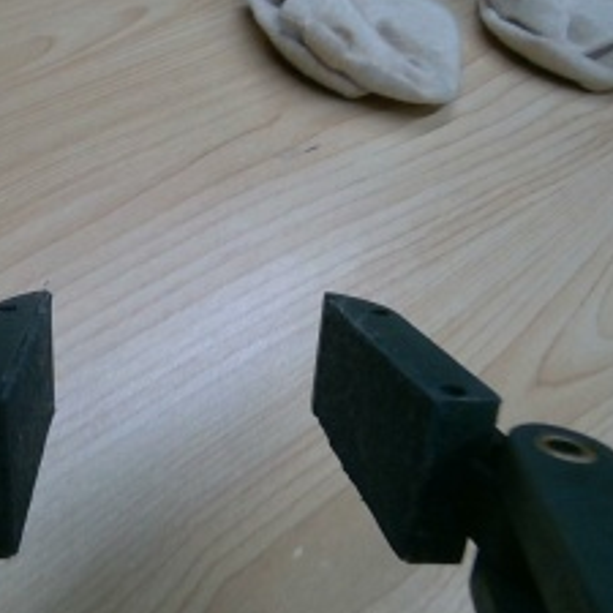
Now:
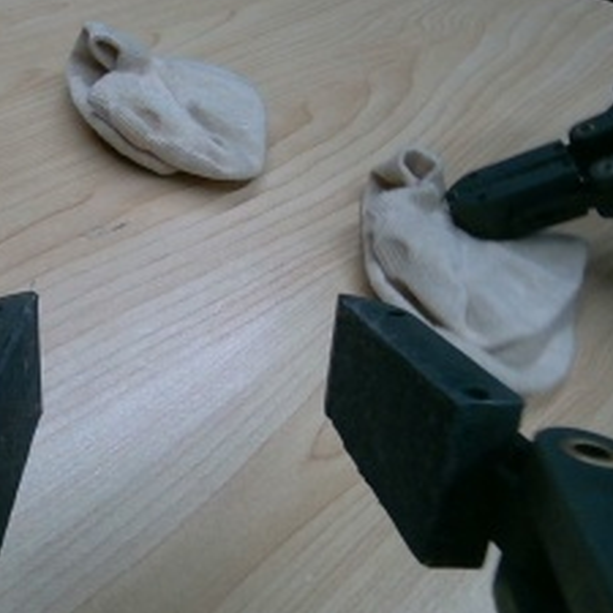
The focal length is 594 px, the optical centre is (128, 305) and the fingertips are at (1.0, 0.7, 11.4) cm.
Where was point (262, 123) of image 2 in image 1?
[456, 45]
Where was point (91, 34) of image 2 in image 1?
out of view
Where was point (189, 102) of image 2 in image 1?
[379, 20]
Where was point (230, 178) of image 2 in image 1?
[425, 102]
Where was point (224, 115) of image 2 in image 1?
[418, 35]
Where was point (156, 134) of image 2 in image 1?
[352, 54]
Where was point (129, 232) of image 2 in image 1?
[323, 154]
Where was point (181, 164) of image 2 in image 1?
[375, 86]
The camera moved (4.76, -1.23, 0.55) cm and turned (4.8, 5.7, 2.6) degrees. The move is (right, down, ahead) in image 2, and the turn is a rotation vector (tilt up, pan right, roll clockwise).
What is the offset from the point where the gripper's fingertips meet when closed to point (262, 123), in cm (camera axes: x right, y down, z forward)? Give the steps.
Same point in image 1: (456, 45)
Lens distortion: small
With the camera's turn undone = (456, 45) rotated by (-4.8, -5.7, -2.6) degrees = (364, 101)
Shift in x = 364 - 262 = 102 px
Pixels from centre = 364 - 128 = 236 px
Depth = (focal length * move right - pixels from centre * move ahead) / shift = (594 * 4.76 - 236 * 0.55) / 102 = (2827.44 - 129.8) / 102 = 2697.64 / 102 = 26.4 cm
Right of the camera = (x - centre x) * depth / focal length = (262 - 128) * 26.4 / 594 = 6.0 cm
Down from the camera = (y - centre y) * depth / focal length = (123 - 305) * 26.4 / 594 = -8.1 cm
Offset = (right, down, depth) - fingertips = (6.0, -8.1, 26.4) - (1.0, 0.7, 11.4) = (5.0, -8.8, 15.0) cm
If I closed now, would that point be between the fingertips? no
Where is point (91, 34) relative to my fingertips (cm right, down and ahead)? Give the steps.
Same point in image 1: out of view, so can't triangulate
Depth ~ 25.4 cm
Right of the camera = (x - centre x) * depth / focal length = (91 - 128) * 25.4 / 594 = -1.6 cm
Down from the camera = (y - centre y) * depth / focal length = (34 - 305) * 25.4 / 594 = -11.6 cm
Offset = (right, down, depth) - fingertips = (-1.6, -11.6, 25.4) - (1.0, 0.7, 11.4) = (-2.6, -12.3, 14.0) cm
If I closed now, would that point be between the fingertips? no
